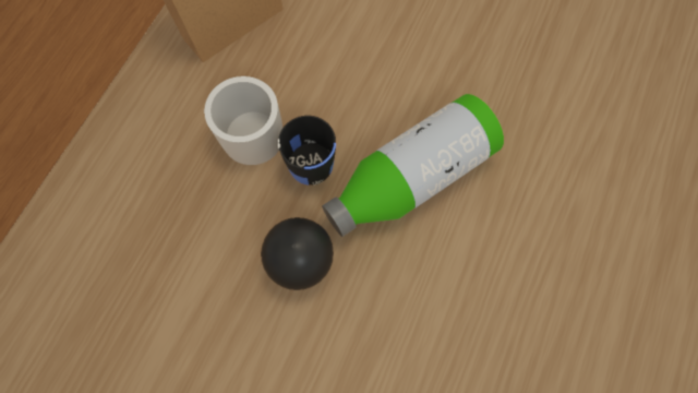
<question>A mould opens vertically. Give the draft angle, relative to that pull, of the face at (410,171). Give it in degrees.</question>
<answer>74</answer>
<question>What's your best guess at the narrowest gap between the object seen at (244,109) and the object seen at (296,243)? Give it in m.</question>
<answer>0.065</answer>
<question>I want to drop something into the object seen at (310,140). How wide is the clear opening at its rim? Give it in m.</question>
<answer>0.044</answer>
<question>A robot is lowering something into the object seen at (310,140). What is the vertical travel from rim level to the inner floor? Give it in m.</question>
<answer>0.046</answer>
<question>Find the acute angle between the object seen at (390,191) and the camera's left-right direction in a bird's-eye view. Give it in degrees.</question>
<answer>35</answer>
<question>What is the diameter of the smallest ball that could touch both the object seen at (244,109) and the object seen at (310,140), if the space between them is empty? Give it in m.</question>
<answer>0.008</answer>
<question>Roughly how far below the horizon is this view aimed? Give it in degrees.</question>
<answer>73</answer>
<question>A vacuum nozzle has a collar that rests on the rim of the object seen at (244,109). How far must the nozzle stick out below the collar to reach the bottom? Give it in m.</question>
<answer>0.051</answer>
